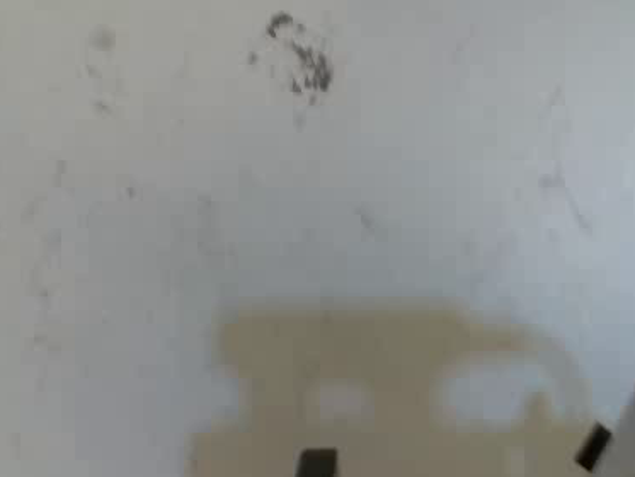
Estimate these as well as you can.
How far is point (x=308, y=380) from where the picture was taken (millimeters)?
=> 406 millimeters
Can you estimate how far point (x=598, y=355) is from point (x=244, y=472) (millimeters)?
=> 147 millimeters
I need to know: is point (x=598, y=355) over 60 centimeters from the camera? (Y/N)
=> N
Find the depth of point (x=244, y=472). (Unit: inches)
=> 16.1 inches
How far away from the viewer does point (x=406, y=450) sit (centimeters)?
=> 39.9 centimeters
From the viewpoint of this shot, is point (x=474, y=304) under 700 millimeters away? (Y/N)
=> Y
